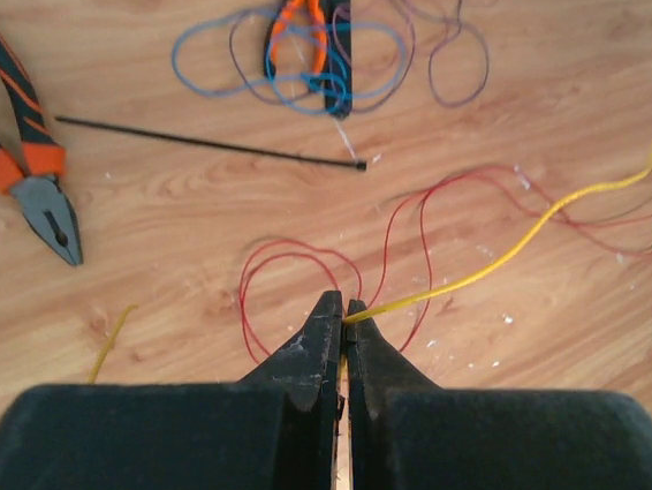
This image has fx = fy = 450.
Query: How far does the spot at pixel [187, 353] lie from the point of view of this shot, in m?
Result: Around 0.345 m.
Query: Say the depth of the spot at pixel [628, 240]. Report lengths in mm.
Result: The spot at pixel [628, 240] sits about 471 mm away.
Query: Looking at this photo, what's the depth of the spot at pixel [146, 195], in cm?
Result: It's about 35.6 cm away.
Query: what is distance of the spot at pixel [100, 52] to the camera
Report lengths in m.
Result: That's 0.364 m.
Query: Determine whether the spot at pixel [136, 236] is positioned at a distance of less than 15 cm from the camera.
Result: Nope
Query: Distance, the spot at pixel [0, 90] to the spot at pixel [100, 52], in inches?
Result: My estimate is 3.0 in.
